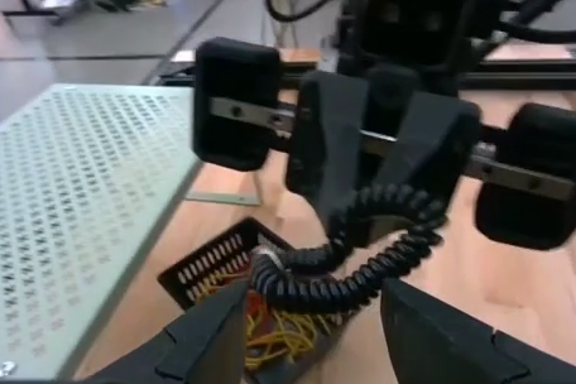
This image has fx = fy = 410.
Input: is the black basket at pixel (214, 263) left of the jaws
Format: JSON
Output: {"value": true}
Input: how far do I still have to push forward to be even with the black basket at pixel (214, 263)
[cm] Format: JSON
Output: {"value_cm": 28.7}
